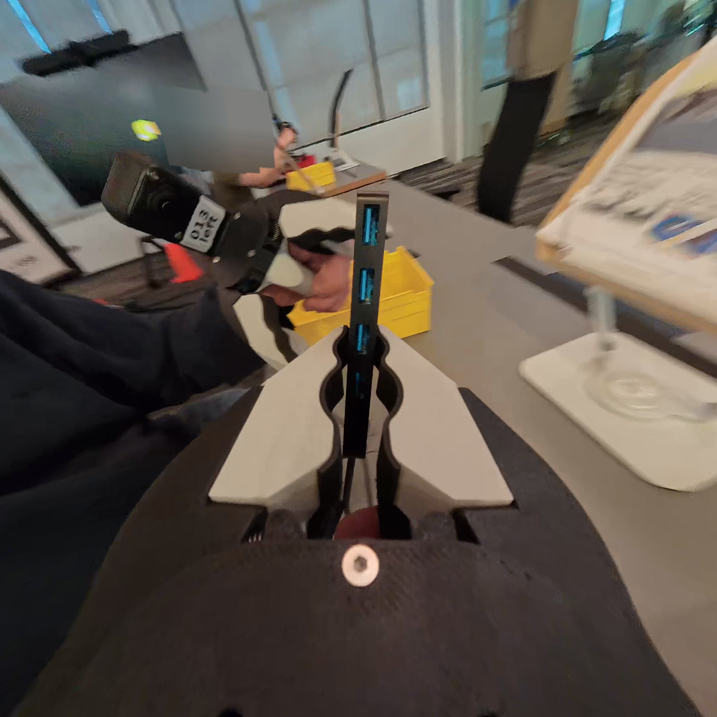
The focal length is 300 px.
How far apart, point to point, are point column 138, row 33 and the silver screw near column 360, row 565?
5.42m.
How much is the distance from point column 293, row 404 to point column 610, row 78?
6.52m.
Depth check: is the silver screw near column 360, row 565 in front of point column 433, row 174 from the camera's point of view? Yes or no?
Yes.
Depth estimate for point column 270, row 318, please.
0.24m.
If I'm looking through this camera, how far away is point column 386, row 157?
4.77m.
